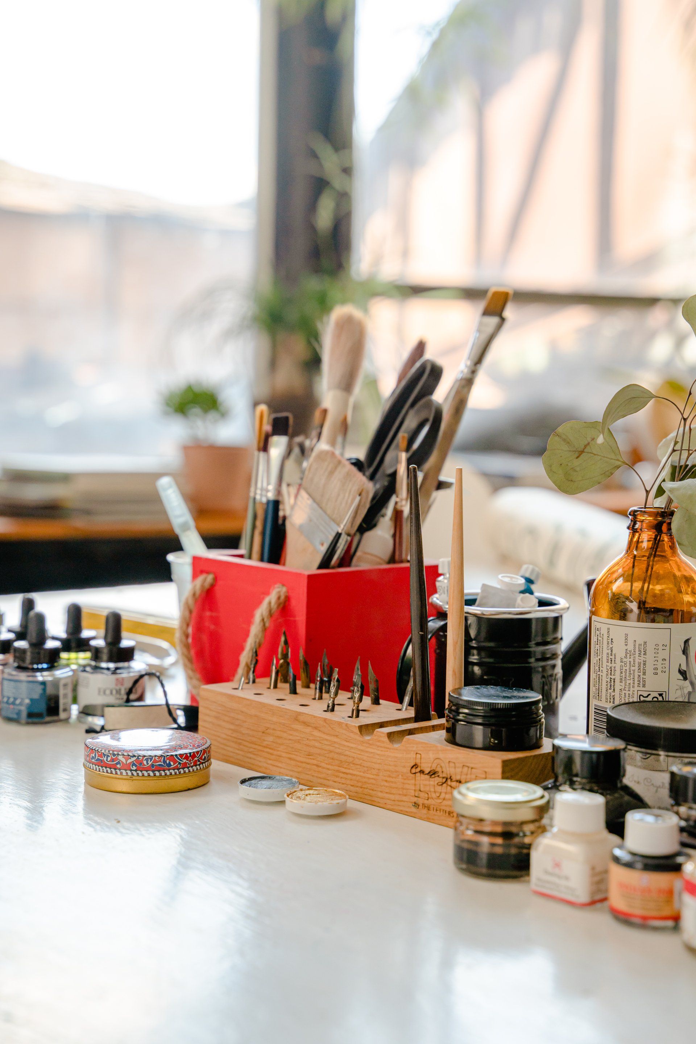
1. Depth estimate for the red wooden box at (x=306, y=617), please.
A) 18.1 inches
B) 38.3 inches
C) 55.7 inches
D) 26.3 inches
B
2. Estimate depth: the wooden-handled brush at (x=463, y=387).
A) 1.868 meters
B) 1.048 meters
B
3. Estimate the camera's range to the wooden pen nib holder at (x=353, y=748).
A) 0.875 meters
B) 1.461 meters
A
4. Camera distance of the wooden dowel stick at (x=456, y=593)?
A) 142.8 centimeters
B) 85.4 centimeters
B
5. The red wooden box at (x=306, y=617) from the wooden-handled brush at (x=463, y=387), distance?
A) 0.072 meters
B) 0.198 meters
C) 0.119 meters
B
